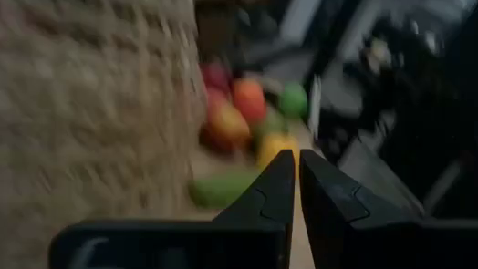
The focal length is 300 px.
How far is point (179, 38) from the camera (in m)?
0.244
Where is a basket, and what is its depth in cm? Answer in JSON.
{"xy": [90, 84], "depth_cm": 18.4}
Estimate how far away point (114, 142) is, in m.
0.200
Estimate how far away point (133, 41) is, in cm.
20.6
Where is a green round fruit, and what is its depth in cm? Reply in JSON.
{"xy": [293, 105], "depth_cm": 76.1}
